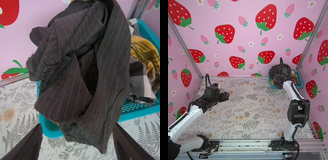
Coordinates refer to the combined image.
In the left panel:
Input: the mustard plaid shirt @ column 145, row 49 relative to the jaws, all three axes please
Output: Right 7.1 inches; up 1.7 inches; forward 7.0 inches
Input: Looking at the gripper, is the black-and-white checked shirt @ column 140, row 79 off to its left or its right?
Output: Right
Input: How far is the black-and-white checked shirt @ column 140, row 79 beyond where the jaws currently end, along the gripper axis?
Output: 3.9 inches
